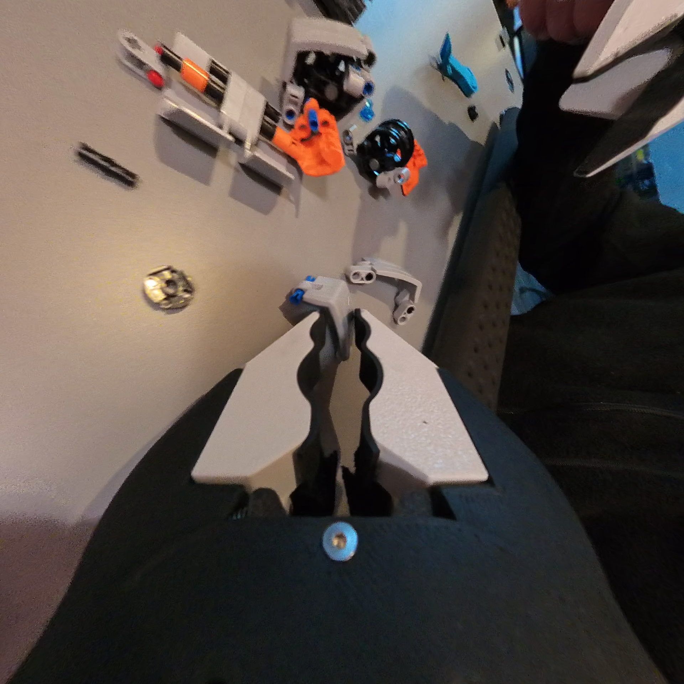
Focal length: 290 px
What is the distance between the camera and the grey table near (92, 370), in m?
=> The grey table near (92, 370) sits about 0.092 m away.
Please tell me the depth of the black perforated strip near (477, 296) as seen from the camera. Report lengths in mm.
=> Around 236 mm.
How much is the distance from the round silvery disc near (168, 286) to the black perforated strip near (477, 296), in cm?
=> ~21.9 cm
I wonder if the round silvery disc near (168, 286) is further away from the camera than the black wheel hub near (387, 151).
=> nope
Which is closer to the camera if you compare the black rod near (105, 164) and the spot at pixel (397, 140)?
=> Closer: the black rod near (105, 164)
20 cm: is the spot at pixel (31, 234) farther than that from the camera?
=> nope
